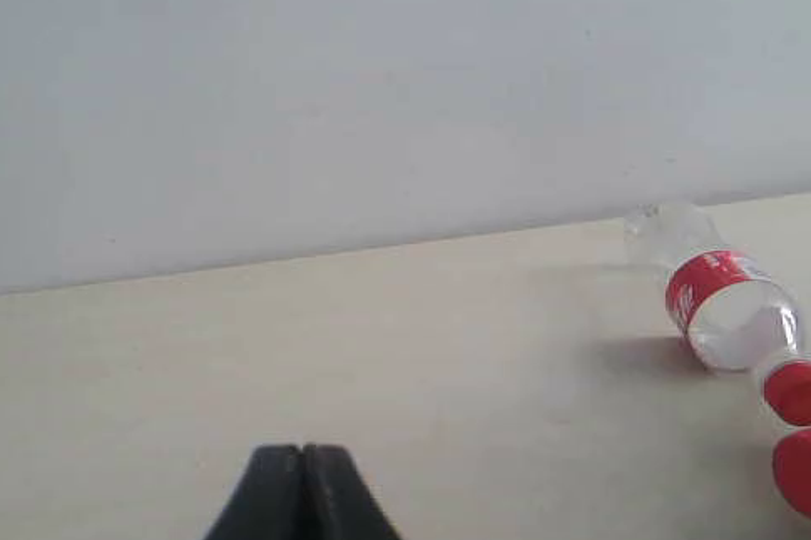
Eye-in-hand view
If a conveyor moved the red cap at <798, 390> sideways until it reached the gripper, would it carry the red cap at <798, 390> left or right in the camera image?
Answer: left
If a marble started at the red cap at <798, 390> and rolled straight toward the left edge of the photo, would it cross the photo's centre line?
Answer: yes
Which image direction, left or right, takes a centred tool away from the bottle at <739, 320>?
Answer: left
